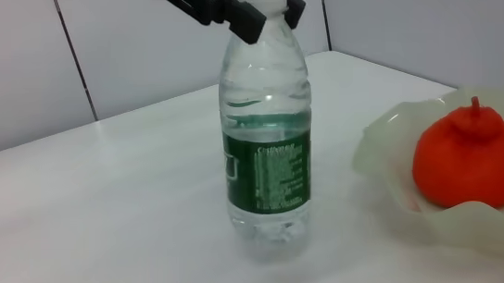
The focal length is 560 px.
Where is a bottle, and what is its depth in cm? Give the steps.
Position in the image: (265, 98)
Edge pixels: (220, 110), (310, 110)
Apparent size = 310 − 220 = 90 px
True size ≈ 6.1 cm
Distance from the camera = focal length × true size / apparent size = 560 × 6.1 / 90 = 38.0 cm
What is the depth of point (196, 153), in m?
0.648
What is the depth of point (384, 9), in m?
0.763
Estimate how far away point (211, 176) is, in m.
0.584
